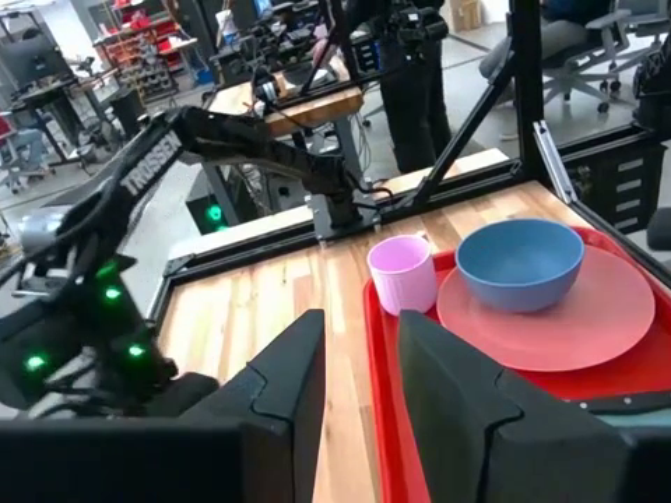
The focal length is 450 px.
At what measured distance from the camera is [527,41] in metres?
0.720

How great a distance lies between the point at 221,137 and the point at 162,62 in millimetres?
5756

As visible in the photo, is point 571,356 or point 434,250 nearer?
point 571,356

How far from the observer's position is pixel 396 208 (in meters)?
0.873

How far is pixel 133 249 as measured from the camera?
322.6 centimetres

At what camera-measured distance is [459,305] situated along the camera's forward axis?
61.0 cm

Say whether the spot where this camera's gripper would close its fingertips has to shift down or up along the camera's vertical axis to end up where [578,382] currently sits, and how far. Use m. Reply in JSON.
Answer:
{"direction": "down", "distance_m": 0.120}

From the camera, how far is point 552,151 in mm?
786

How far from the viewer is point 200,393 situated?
1.322 ft

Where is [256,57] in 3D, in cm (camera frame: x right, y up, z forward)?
(-36.8, 90.1, 210.0)

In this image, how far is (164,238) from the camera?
3228mm

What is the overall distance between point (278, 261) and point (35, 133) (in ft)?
18.272

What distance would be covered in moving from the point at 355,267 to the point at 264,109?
122.2 centimetres

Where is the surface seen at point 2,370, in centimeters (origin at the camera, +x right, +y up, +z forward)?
(-26.6, -9.5, 35.2)

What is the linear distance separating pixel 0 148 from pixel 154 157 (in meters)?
5.787

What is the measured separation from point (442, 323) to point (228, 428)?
1.909ft

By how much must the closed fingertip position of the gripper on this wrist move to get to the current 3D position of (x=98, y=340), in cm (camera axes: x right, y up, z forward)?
(-22.4, -6.1, 29.6)

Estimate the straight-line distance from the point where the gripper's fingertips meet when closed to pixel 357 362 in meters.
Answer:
0.517

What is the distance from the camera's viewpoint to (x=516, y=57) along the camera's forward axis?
0.736 metres

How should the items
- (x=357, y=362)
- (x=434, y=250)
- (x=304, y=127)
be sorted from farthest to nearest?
(x=304, y=127) → (x=434, y=250) → (x=357, y=362)

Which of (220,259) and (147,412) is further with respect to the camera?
(220,259)

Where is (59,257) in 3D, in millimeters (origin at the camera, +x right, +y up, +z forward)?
(-243, -6, 391)

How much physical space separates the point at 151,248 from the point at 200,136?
2.884 metres

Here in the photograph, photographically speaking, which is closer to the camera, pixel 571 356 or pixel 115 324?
pixel 115 324

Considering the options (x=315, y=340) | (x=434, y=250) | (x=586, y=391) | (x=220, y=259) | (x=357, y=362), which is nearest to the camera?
(x=315, y=340)

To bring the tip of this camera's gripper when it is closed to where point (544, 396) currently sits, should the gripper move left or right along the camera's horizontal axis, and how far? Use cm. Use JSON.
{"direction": "right", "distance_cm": 2.2}

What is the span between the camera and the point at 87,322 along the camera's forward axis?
0.398m
